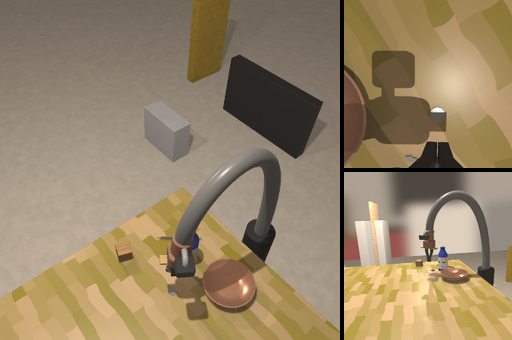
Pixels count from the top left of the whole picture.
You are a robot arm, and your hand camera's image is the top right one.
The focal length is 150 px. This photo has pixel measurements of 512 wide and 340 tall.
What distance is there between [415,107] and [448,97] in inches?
1.78

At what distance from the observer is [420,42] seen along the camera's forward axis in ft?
0.655

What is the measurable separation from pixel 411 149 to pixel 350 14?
0.191m

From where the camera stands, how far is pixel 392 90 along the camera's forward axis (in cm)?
20.2

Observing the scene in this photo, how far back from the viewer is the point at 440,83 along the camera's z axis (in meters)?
0.201

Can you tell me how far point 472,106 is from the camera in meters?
0.202

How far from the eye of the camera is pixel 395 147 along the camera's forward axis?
0.672ft

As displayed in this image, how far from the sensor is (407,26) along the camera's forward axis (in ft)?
0.653

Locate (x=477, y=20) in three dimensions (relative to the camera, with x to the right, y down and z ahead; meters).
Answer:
(0.065, -0.083, 0.198)

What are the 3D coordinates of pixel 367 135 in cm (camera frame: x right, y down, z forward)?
(-7.9, 6.7, 20.4)

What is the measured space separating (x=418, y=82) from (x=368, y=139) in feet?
0.327

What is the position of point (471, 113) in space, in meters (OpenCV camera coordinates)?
(0.058, 0.039, 0.203)

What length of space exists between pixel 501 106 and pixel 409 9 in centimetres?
17.7

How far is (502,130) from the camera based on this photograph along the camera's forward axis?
20.3 centimetres

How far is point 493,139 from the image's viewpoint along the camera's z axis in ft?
0.669

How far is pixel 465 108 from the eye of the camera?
0.203 metres

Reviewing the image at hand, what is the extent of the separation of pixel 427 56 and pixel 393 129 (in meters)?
0.106
